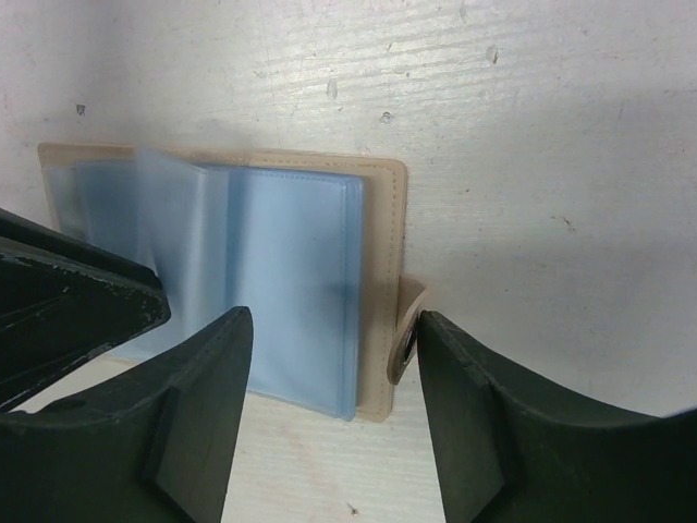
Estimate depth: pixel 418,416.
19 centimetres
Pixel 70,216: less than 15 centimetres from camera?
No
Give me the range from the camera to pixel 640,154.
14 centimetres
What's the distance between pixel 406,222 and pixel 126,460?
12 centimetres
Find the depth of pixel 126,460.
6 centimetres
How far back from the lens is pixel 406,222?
17 centimetres
